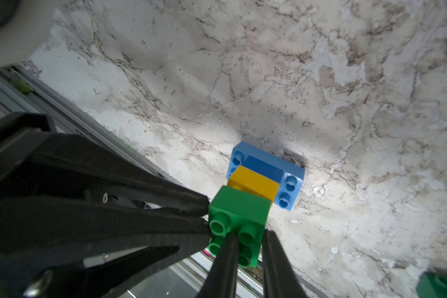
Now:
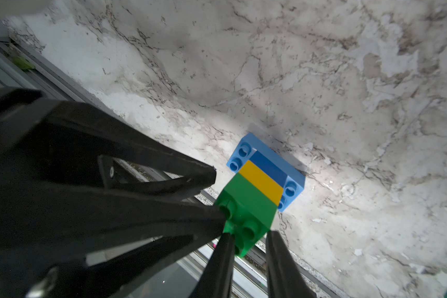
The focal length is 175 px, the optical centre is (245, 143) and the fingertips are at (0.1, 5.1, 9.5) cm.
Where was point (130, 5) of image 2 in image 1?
[114, 32]
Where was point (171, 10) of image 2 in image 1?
[150, 34]
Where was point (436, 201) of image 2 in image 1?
[397, 198]
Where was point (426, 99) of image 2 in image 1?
[376, 104]
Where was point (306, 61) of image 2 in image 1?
[270, 75]
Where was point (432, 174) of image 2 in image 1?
[390, 173]
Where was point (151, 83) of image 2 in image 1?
[137, 100]
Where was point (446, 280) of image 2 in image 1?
[415, 273]
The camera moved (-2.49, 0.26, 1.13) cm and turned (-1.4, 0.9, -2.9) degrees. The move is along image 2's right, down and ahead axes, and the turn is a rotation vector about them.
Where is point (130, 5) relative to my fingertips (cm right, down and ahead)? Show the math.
In image 1: (114, 32)
Lens distortion: small
Without the rotation = (114, 32) rotated by (1.4, -0.9, 2.9) degrees = (114, 18)
Disparity in x = 114 - 130 = -16 px
Pixels from centre = 114 - 245 = -131 px
Depth = (focal length * move right - pixels from centre * move ahead) / disparity = (175 * (-2.49) - (-131) * 1.13) / (-16) = (-435.75 - (-148.03)) / (-16) = -287.72 / (-16) = 18.0 cm
Right of the camera ≈ -11.9 cm
Down from the camera ≈ -13.3 cm
From the fingertips = (right, down, depth) - fingertips = (-11.9, -13.3, 18.0) - (0.1, 5.1, 9.5) = (-12.0, -18.4, 8.5) cm
Is that point where the fingertips would close? no
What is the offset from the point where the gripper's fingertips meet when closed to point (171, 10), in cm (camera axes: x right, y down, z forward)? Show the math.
In image 1: (150, 34)
Lens distortion: small
Without the rotation = (150, 34) rotated by (1.4, -0.9, 2.9) degrees = (151, 22)
Disparity in x = 151 - 171 = -20 px
Pixels from centre = 151 - 245 = -94 px
Depth = (focal length * move right - pixels from centre * move ahead) / disparity = (175 * (-2.49) - (-94) * 1.13) / (-20) = (-435.75 - (-106.22)) / (-20) = -329.53 / (-20) = 16.5 cm
Right of the camera ≈ -7.0 cm
Down from the camera ≈ -11.7 cm
From the fingertips = (right, down, depth) - fingertips = (-7.0, -11.7, 16.5) - (0.1, 5.1, 9.5) = (-7.1, -16.8, 7.0) cm
Is that point where the fingertips would close? no
